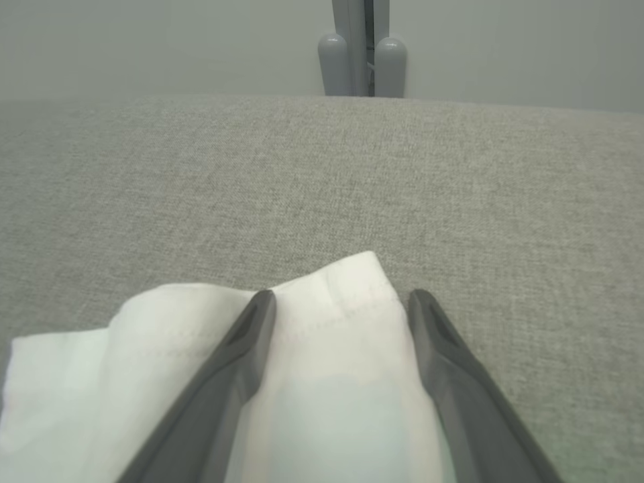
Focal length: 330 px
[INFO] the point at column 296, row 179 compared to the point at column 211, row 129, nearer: the point at column 296, row 179
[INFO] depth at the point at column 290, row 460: 76 mm
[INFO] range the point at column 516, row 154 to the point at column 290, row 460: 138 mm
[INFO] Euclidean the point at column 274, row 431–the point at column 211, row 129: 148 mm
